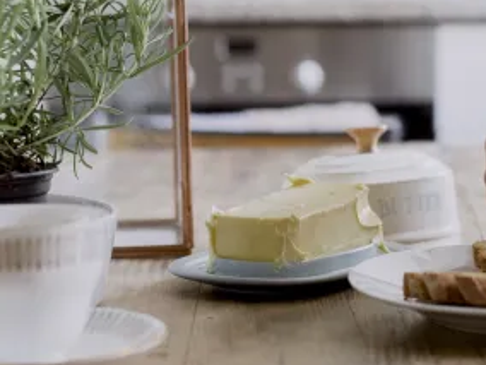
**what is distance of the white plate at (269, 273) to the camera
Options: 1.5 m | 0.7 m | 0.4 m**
1.5 m

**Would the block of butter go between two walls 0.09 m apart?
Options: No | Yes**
Yes

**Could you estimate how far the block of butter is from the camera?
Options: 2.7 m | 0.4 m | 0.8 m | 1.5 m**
1.5 m

